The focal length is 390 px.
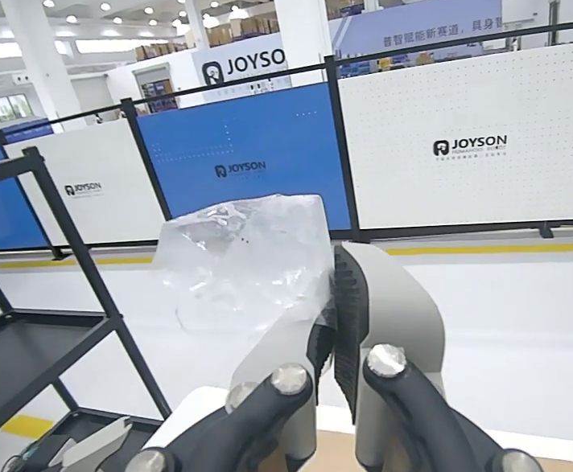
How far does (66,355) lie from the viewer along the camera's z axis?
75.8 cm

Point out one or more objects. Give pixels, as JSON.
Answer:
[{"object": "clear plastic bag", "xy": [241, 264]}]

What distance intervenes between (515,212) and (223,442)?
2.46 metres

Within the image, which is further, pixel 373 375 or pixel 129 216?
pixel 129 216

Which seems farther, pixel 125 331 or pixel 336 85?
pixel 336 85

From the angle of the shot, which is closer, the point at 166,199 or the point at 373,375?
the point at 373,375

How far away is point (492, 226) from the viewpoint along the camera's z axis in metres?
2.21

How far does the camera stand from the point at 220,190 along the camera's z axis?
8.349 feet

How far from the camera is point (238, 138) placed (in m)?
2.33

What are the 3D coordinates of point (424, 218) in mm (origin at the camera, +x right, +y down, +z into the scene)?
(820, -91, 2279)

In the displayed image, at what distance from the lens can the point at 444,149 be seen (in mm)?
2091

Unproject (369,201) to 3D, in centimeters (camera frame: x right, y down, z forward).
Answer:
(48.8, -19.0, 232.1)

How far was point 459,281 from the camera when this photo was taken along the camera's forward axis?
1936 mm

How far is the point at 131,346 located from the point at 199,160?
5.879ft

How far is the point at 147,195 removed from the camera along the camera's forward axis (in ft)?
9.11

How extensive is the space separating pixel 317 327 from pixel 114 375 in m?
1.96

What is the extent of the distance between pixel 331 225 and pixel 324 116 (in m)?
0.66

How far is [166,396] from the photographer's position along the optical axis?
5.320 ft
